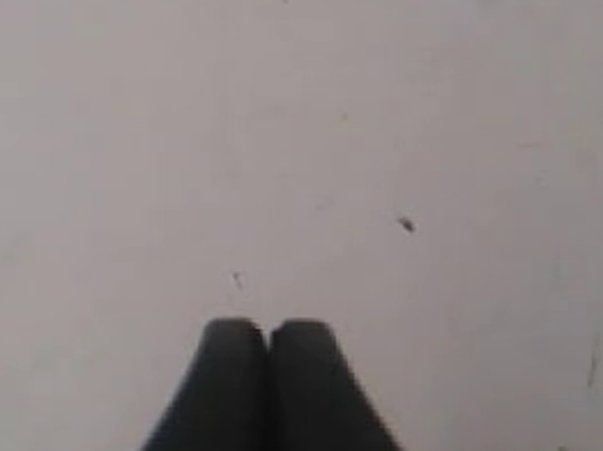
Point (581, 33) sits 12.0 in from the camera.
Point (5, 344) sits 10.3 in from the camera.
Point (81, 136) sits 11.8 in from the camera.
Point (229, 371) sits 4.1 in from the camera.
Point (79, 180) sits 11.4 in from the camera.
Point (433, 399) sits 9.6 in from the camera.
